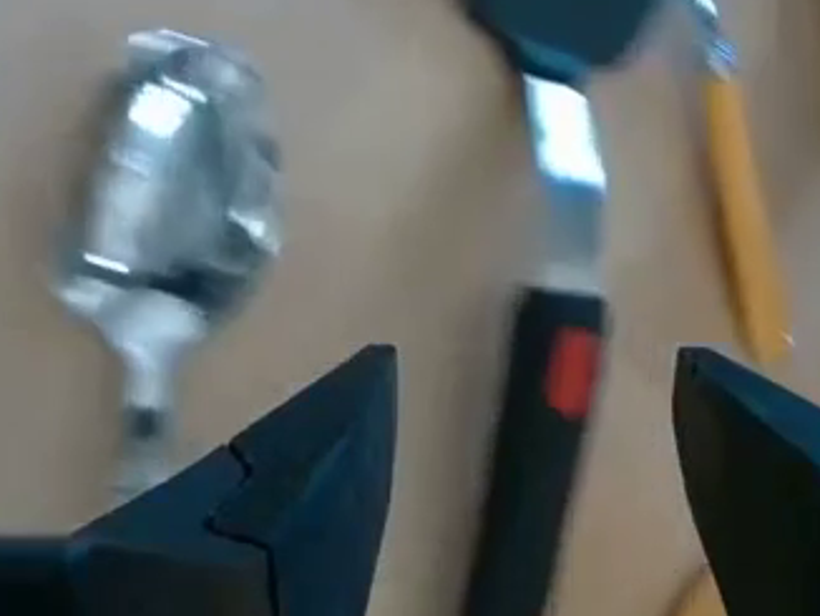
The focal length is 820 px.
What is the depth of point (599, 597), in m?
0.236
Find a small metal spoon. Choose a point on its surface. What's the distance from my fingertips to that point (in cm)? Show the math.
Where the fingertips would meet: at (533, 382), depth: about 11.0 cm
Small metal spoon: at (169, 209), depth: about 15.9 cm
Ahead = object depth - fingertip depth = 15.9 - 11.0 = 4.9 cm
Right of the fingertips: about -6.6 cm
Down from the fingertips: about -2.5 cm
Distance = sqrt(ahead^2 + right^2 + down^2) = sqrt(4.9^2 + (-6.6)^2 + (-2.5)^2) = 8.6 cm
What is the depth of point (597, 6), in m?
0.216
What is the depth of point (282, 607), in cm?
6.1
